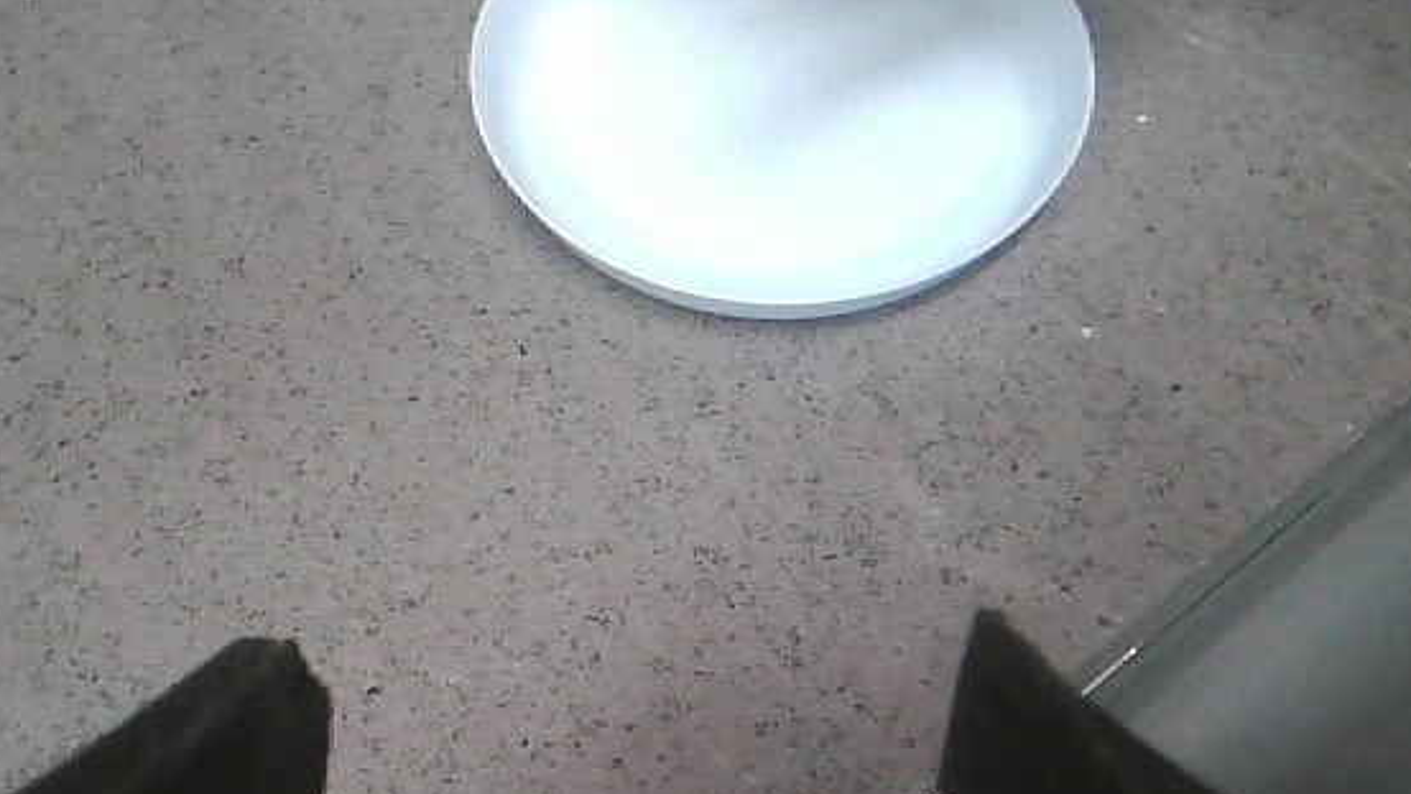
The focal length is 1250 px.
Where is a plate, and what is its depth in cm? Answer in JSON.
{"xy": [782, 105], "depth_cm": 38.5}
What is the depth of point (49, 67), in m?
0.410
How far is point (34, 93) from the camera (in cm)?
40.5
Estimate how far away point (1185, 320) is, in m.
0.347
